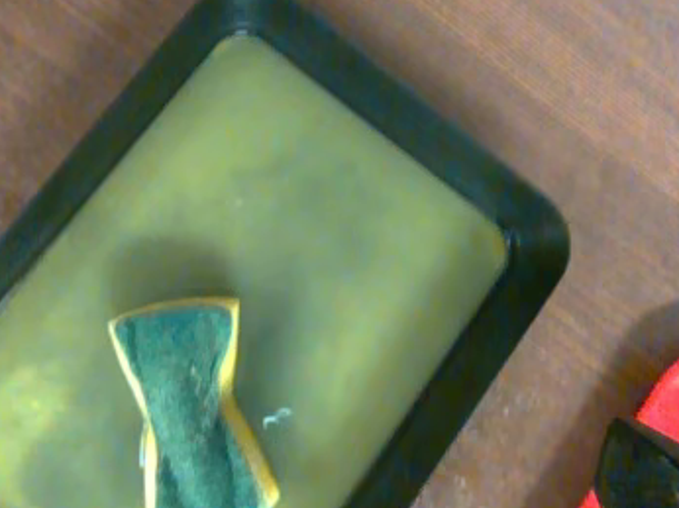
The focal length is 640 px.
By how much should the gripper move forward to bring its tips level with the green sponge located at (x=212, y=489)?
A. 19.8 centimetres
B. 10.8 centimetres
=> B
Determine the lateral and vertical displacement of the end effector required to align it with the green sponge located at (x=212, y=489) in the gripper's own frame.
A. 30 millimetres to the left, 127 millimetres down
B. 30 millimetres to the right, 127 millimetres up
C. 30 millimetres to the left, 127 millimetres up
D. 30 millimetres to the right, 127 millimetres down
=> A
